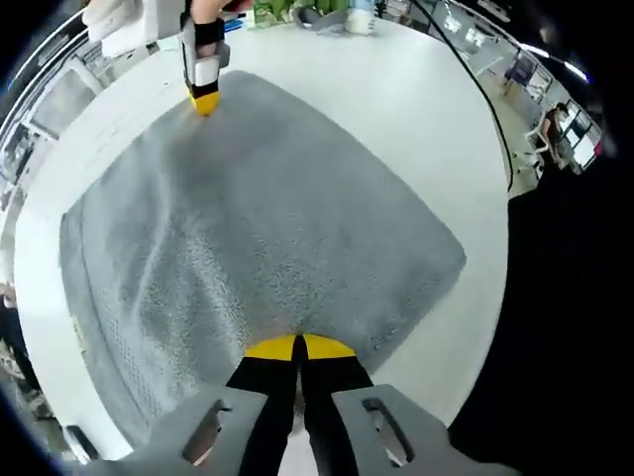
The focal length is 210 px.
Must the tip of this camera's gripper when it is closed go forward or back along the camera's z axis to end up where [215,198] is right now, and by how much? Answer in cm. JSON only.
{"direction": "forward", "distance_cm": 2.1}

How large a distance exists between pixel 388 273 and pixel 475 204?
13.5cm

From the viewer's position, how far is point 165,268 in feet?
0.426

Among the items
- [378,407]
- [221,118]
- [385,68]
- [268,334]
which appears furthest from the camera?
[385,68]

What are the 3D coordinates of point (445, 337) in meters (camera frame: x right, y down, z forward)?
(0.102, 0.071, 0.117)

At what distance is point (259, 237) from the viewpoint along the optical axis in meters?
0.136

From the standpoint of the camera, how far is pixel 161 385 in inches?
3.90

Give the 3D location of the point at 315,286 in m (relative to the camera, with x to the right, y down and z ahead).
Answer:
(0.006, 0.027, 0.125)

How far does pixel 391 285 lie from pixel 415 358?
57 millimetres

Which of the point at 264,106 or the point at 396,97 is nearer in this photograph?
the point at 264,106

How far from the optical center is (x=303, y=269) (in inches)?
5.08

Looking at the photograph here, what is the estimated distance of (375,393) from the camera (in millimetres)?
56

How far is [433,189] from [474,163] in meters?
0.104

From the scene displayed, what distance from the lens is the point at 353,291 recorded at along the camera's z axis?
0.406ft

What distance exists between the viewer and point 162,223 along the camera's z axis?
0.141 meters

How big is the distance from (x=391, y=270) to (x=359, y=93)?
223 mm

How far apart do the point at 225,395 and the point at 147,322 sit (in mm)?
111

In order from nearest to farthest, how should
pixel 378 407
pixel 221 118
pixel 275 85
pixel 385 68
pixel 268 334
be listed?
1. pixel 378 407
2. pixel 268 334
3. pixel 221 118
4. pixel 275 85
5. pixel 385 68

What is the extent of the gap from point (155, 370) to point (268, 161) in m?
0.188

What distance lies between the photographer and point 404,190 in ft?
0.495

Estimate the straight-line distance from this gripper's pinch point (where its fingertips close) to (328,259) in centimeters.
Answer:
4.3

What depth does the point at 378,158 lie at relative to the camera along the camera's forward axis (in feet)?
0.551

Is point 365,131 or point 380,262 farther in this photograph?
point 365,131

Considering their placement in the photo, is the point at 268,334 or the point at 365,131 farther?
the point at 365,131

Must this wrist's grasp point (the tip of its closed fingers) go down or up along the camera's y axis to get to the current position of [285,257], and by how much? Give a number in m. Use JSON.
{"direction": "up", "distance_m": 0.040}

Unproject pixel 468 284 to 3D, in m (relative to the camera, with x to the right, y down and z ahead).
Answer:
(0.132, 0.035, 0.131)

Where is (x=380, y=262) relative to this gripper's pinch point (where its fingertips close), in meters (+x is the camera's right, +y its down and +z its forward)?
(0.051, -0.037, 0.005)
